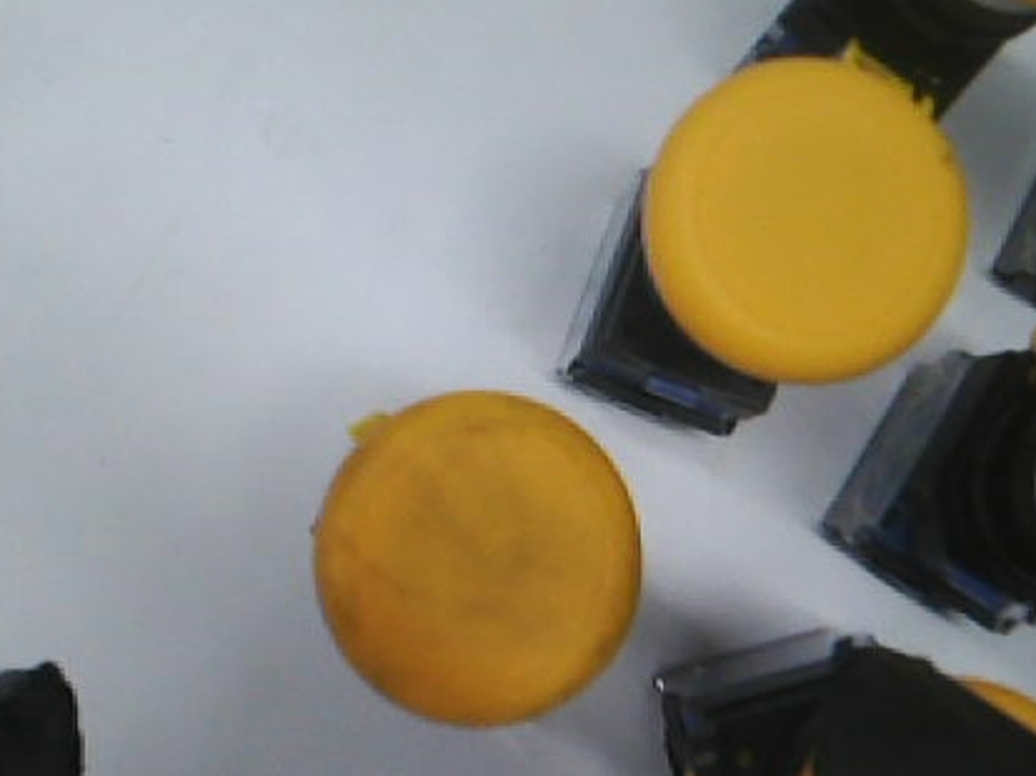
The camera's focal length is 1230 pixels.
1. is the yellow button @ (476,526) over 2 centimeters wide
Yep
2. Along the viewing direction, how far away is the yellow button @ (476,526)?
Approx. 14.1 centimeters
